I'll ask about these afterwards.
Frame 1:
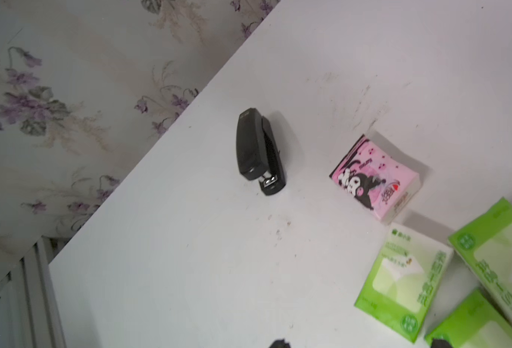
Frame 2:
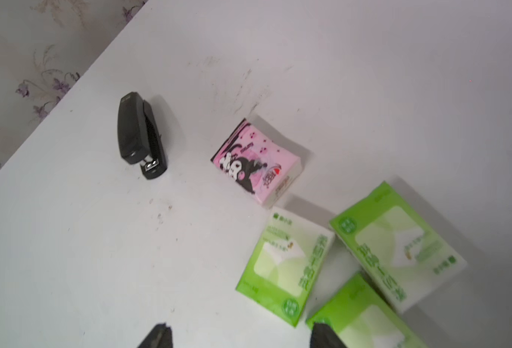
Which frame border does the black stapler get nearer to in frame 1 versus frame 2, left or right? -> right
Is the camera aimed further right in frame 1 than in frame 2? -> no
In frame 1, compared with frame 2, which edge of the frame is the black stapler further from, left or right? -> left
